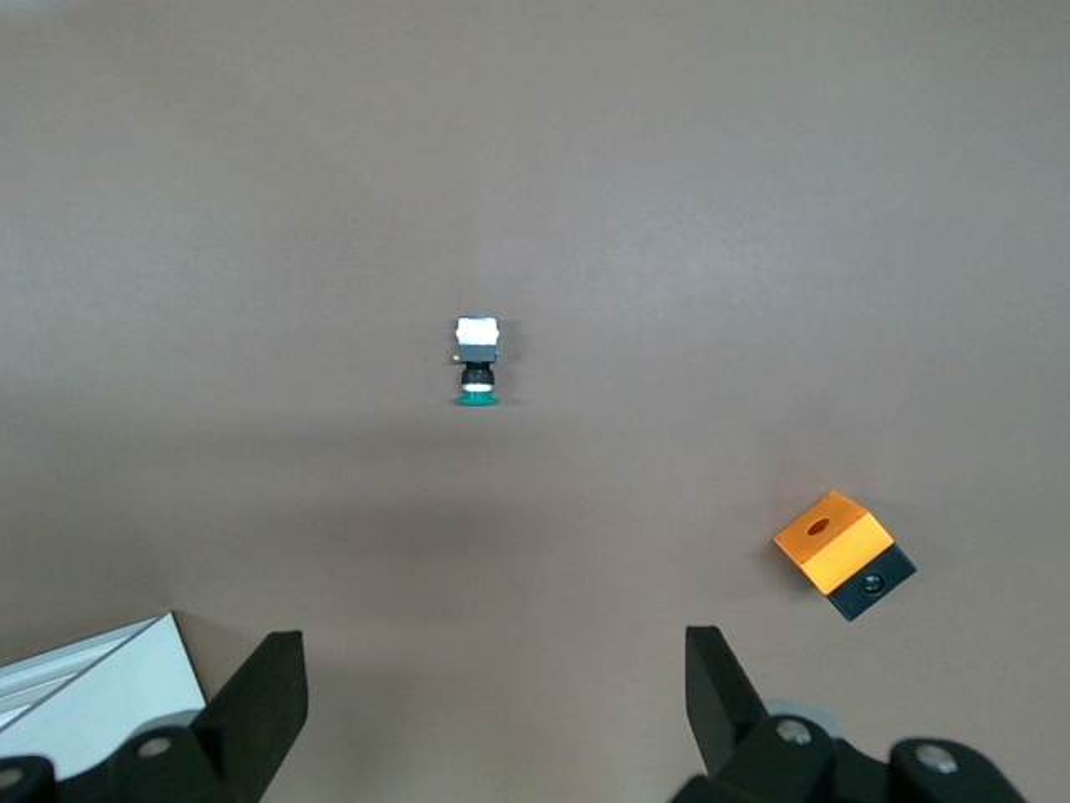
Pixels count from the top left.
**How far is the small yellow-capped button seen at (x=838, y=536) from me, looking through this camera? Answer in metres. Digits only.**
0.532

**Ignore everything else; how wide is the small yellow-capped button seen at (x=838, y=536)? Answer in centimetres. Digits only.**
7.3

